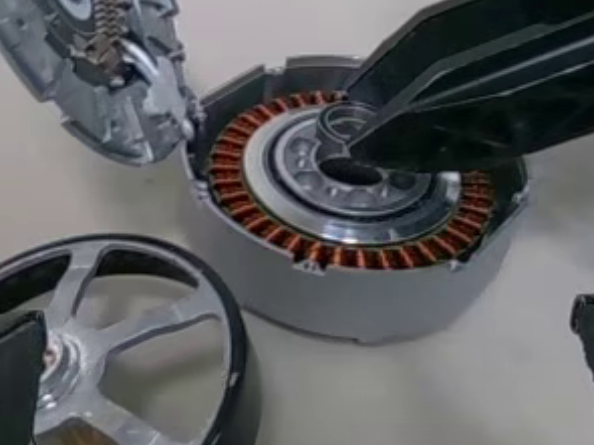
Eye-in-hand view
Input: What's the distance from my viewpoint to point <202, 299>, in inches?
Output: 6.1
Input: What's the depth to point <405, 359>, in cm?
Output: 20.1
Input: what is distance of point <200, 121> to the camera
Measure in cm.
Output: 21.3
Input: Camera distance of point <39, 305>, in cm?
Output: 17.4
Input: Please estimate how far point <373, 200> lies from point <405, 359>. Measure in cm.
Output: 4.1
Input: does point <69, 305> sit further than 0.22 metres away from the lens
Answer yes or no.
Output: No.
